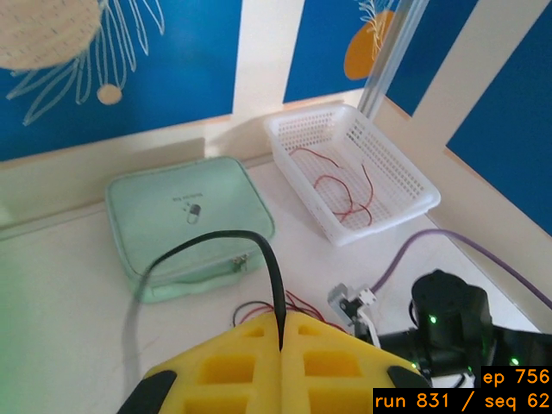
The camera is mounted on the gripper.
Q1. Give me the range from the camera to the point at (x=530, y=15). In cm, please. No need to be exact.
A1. It's about 57 cm away.

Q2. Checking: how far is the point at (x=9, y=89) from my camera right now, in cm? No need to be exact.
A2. The depth is 46 cm.

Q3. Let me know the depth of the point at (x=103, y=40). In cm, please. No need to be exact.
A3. Looks like 48 cm.

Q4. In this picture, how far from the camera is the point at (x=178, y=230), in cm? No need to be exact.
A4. Around 55 cm.

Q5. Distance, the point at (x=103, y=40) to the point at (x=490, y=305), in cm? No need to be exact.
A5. I'd say 82 cm.

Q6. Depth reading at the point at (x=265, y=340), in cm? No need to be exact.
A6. The camera is 8 cm from the point at (x=265, y=340).

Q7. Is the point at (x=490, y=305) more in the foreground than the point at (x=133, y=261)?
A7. No.

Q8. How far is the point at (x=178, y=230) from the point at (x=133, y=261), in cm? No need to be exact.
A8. ~8 cm

